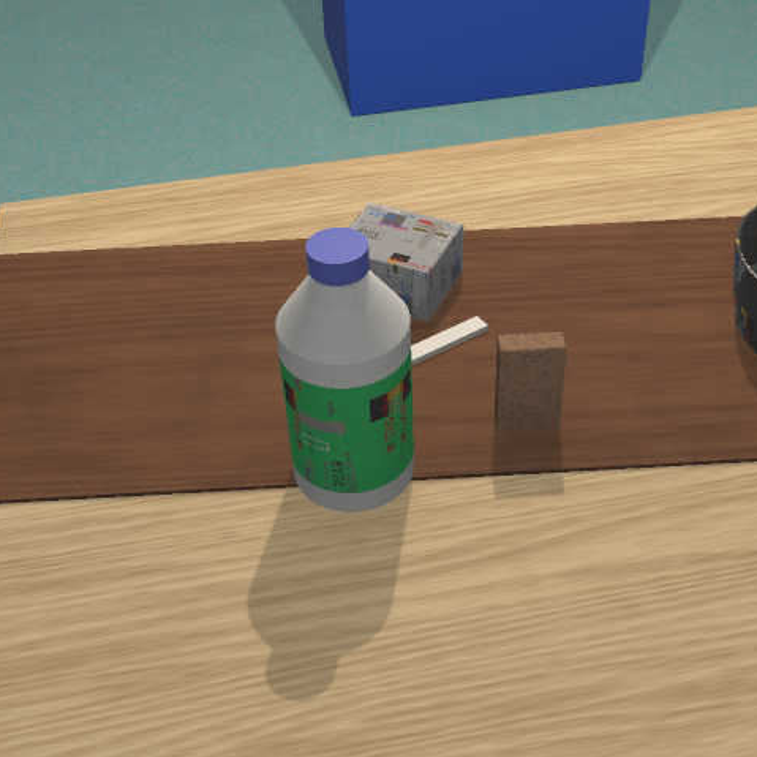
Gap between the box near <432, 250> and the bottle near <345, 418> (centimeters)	10.0
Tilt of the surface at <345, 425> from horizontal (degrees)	90
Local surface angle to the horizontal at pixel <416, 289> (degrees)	90
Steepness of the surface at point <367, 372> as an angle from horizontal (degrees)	90
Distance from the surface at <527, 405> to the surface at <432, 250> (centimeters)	13.6
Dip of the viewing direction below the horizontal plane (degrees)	42
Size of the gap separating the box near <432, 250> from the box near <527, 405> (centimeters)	9.4
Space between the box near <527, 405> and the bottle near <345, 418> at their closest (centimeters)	5.2
